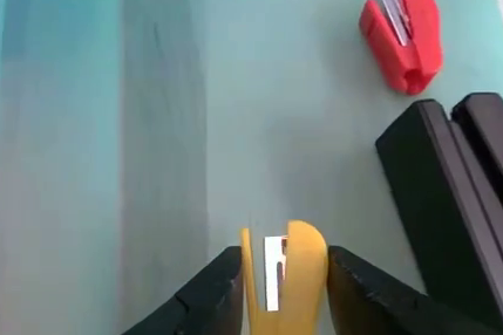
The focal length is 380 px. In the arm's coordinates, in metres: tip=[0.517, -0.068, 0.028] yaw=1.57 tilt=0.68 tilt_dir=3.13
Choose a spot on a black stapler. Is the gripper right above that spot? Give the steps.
Black stapler: at (493, 207)
Going straight down, the gripper lands at: (287, 261)
Gap right in the picture ≈ 0.065 m
Gap up in the picture ≈ 0.017 m
Picture right, in the arm's axes = (cos(yaw), sin(yaw)) = (cos(1.57), sin(1.57)) = (0.001, 1.000)
Picture up, in the arm's axes = (-sin(yaw), cos(yaw)) = (-1.000, 0.001)
Move = gap right × picture right + gap up × picture up = 0.065 × (0.001, 1.000) + 0.017 × (-1.000, 0.001) = (-0.017, 0.065) m
Target = tip + move = (0.517, -0.068) + (-0.017, 0.065) = (0.500, -0.003) m
Length of the move = √((-0.017)² + 0.065²) = 0.067 m
Lined up (within 0.02 m)? 0.067 ≥ 0.02, so no
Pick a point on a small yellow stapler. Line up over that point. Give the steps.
Small yellow stapler: at (284, 292)
Going straight down, the gripper lands at: (287, 261)
Gap right in the picture ≈ -0.001 m
Gap up in the picture ≈ -0.009 m
Picture right, in the arm's axes = (cos(yaw), sin(yaw)) = (cos(1.57), sin(1.57)) = (0.001, 1.000)
Picture up, in the arm's axes = (-sin(yaw), cos(yaw)) = (-1.000, 0.001)
Move = gap right × picture right + gap up × picture up = -0.001 × (0.001, 1.000) + (-0.009) × (-1.000, 0.001) = (0.009, -0.001) m
Target = tip + move = (0.517, -0.068) + (0.009, -0.001) = (0.526, -0.069) m
Length of the move = √(0.009² + (-0.001)²) = 0.009 m
Already lined up (within 0.02 m)? 0.009 < 0.02, so yes
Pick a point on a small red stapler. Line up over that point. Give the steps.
Small red stapler: at (401, 33)
Going straight down, the gripper lands at: (287, 261)
Gap right in the picture ≈ 0.049 m
Gap up in the picture ≈ 0.092 m
Picture right, in the arm's axes = (cos(yaw), sin(yaw)) = (cos(1.57), sin(1.57)) = (0.001, 1.000)
Picture up, in the arm's axes = (-sin(yaw), cos(yaw)) = (-1.000, 0.001)
Move = gap right × picture right + gap up × picture up = 0.049 × (0.001, 1.000) + 0.092 × (-1.000, 0.001) = (-0.092, 0.049) m
Target = tip + move = (0.517, -0.068) + (-0.092, 0.049) = (0.425, -0.019) m
Length of the move = √((-0.092)² + 0.049²) = 0.104 m
Already lined up (within 0.02 m)? 0.104 ≥ 0.02, so no
